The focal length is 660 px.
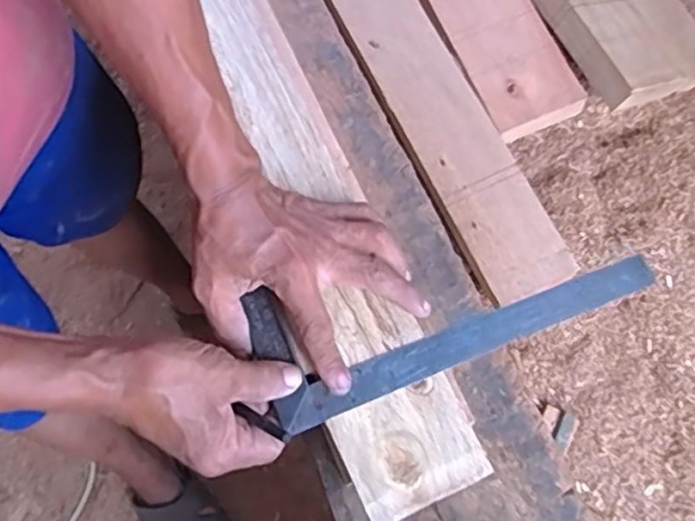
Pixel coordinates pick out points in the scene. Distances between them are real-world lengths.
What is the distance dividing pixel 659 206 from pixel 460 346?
399 mm

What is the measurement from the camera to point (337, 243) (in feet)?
1.532

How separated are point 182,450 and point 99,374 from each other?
0.069 meters

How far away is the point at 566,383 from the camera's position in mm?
696

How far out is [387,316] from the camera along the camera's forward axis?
1.578 feet

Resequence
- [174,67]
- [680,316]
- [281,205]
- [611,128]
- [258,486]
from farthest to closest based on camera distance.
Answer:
[258,486] > [611,128] > [680,316] > [281,205] > [174,67]

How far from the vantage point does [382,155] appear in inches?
24.08

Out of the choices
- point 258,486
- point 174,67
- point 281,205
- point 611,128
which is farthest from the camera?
point 258,486

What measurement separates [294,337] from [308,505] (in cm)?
67.9

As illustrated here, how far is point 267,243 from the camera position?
43.9 cm

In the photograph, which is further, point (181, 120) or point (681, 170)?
point (681, 170)

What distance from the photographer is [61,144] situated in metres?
0.637

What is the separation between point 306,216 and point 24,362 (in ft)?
0.649

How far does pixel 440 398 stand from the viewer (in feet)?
1.505

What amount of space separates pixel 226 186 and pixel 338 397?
16.4cm

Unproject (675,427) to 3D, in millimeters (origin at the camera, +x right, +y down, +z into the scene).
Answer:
(363, 185, 707)

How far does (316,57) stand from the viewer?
2.142ft

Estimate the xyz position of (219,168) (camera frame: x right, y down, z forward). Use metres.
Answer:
(-0.085, -0.061, 0.441)

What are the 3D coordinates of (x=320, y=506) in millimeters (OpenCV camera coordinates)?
(-43, 395, 1055)

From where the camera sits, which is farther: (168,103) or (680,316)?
(680,316)

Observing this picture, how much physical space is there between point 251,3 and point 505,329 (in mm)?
363

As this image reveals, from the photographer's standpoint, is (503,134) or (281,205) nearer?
(281,205)

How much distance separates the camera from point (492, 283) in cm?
65.3
